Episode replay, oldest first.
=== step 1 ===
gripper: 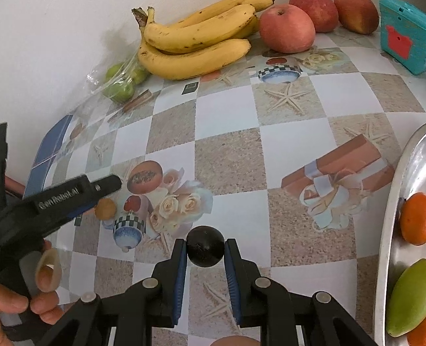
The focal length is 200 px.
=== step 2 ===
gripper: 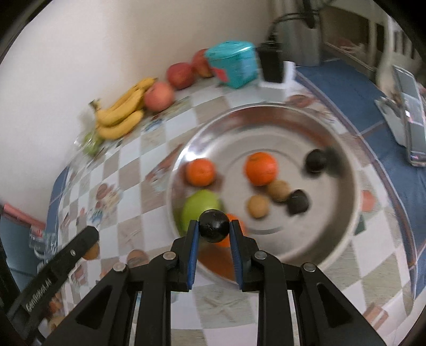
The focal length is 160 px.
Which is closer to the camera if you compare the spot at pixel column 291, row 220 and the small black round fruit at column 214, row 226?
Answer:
the small black round fruit at column 214, row 226
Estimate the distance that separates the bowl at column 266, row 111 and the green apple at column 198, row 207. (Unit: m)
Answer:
roughly 0.161 meters
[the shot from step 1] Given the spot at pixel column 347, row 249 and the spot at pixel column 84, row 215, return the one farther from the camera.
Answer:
the spot at pixel column 84, row 215
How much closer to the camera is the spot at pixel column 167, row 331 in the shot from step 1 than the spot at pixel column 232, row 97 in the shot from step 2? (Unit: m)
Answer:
0.150 meters
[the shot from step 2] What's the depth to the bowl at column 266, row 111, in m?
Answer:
roughly 0.209 meters
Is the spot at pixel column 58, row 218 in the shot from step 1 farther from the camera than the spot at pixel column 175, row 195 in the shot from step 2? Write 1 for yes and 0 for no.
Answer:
0
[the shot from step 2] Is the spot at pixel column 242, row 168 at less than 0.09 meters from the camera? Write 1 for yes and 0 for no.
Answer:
0
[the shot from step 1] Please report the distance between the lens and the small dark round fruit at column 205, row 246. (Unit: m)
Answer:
roughly 0.111 meters
